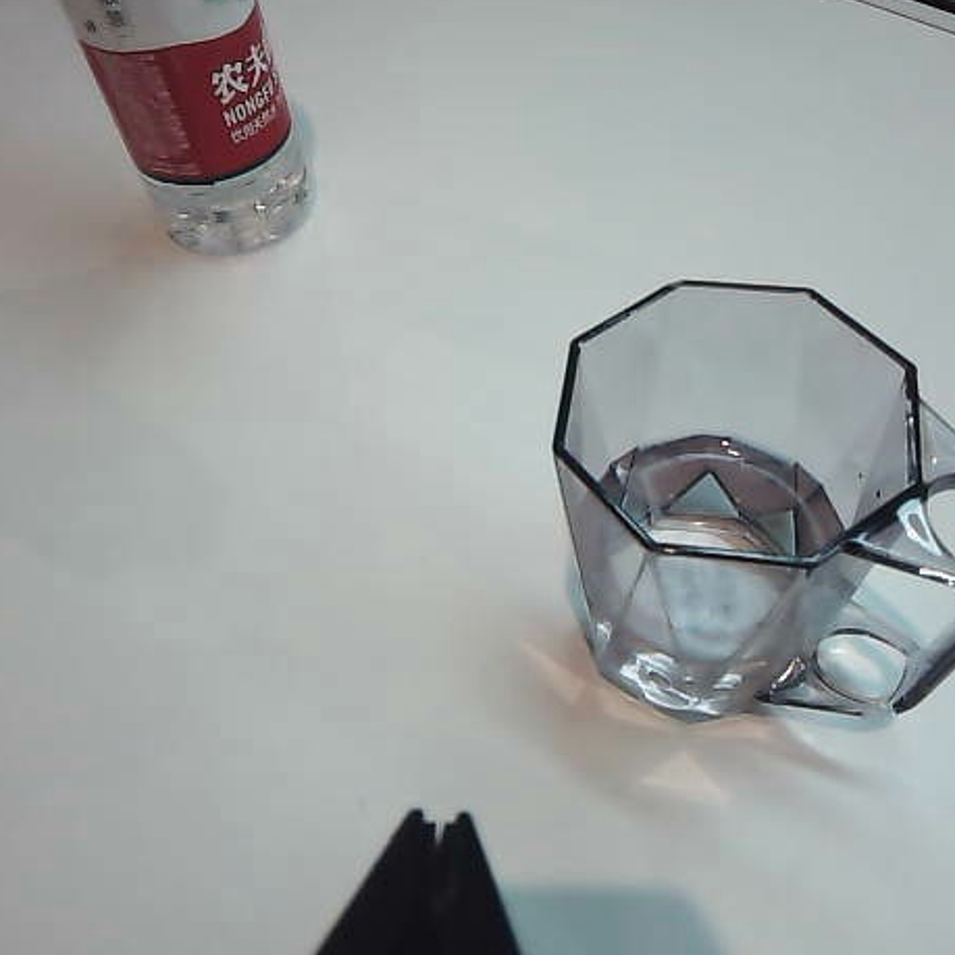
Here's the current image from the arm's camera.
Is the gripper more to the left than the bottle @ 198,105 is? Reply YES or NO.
NO

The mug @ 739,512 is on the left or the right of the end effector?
right

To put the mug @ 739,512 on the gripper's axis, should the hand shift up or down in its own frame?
down

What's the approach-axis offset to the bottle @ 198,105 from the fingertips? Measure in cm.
29.2

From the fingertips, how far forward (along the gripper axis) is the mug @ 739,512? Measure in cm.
18.2

